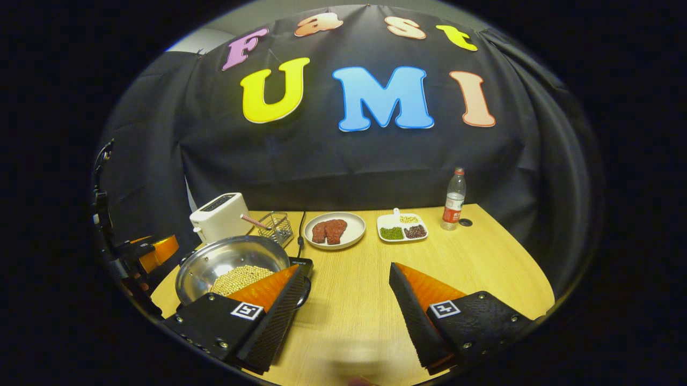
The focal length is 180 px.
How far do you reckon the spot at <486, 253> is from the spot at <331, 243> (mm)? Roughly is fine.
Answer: Approx. 468 mm.
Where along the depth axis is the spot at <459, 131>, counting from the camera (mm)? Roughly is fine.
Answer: Approx. 497 mm.
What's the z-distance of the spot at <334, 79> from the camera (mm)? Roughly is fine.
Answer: Approx. 496 mm.
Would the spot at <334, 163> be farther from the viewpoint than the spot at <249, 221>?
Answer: Yes.
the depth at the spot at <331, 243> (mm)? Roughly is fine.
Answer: Approx. 494 mm.
